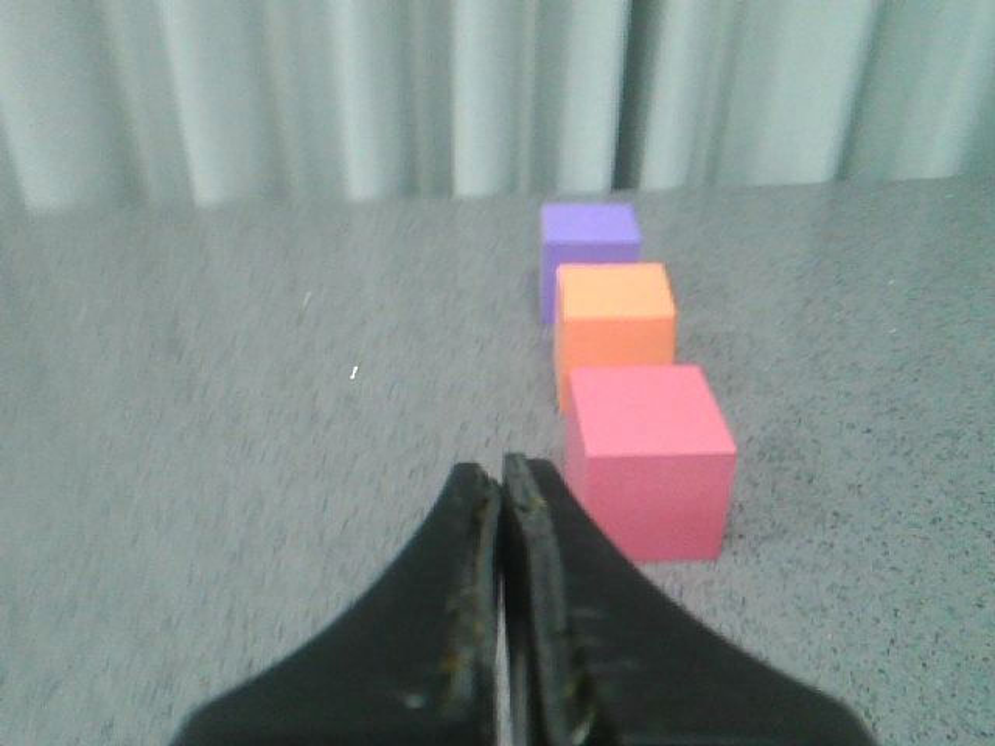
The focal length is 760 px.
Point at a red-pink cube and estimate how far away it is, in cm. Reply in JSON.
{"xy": [650, 446], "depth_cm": 30.3}
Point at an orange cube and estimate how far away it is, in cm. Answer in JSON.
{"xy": [616, 310], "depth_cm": 39.4}
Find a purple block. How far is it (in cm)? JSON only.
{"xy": [582, 232], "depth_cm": 48.3}
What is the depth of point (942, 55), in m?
0.687
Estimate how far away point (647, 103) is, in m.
0.697
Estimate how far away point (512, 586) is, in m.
0.102
